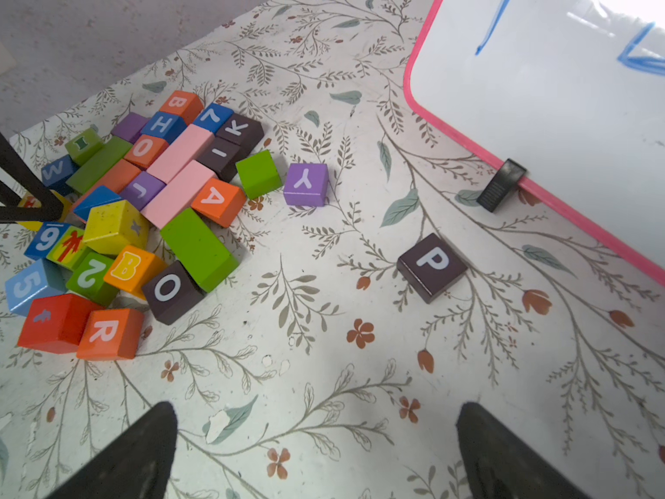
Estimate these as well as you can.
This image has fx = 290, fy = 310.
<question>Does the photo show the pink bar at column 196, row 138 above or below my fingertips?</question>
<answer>above</answer>
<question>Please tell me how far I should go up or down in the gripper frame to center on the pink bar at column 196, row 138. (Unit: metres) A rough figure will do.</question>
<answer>up 0.06</answer>
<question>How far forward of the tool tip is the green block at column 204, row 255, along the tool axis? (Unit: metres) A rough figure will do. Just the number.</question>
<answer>0.12</answer>
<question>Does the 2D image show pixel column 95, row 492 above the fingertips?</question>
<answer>no</answer>
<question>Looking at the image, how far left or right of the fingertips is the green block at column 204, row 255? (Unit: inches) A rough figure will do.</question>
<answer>left 3</answer>
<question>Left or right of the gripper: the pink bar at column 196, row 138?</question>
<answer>left</answer>
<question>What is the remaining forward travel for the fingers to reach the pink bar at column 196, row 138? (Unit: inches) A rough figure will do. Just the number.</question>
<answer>9</answer>
